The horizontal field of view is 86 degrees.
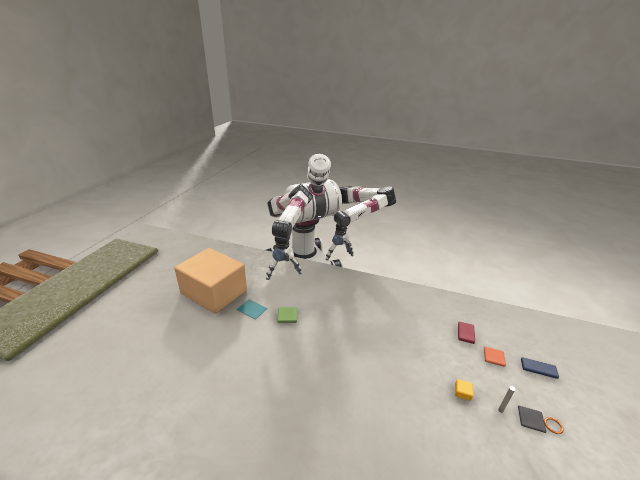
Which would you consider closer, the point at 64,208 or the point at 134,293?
the point at 134,293

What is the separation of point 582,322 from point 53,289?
2.57 m

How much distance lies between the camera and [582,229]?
13.411 feet

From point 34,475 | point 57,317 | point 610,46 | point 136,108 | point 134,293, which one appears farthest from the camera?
point 610,46

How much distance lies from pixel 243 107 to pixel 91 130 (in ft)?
13.80

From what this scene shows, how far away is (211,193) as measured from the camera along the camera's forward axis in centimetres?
462.8

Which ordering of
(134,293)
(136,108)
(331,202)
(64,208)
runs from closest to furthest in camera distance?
(134,293) < (331,202) < (64,208) < (136,108)

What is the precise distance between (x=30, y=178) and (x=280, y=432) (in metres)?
4.40

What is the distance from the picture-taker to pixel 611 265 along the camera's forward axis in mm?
3451

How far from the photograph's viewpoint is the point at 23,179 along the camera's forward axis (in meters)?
3.81

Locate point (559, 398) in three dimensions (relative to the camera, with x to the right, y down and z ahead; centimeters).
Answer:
(90.5, 59.9, 128.5)

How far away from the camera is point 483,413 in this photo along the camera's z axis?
4.016 ft

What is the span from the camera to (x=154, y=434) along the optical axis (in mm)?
1124

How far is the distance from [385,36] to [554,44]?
2874mm

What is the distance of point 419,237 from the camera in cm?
380.4

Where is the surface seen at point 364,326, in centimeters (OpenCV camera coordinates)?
(20.5, 39.9, 156.7)

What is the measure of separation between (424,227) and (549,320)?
95.59 inches

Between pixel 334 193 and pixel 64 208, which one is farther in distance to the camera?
pixel 64 208

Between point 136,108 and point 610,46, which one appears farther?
point 610,46

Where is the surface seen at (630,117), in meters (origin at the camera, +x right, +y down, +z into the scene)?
(5.399, -2.130, 5.912)

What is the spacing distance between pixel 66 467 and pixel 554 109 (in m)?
7.85

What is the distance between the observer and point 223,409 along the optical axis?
120.6 cm

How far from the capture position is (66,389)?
49.28 inches
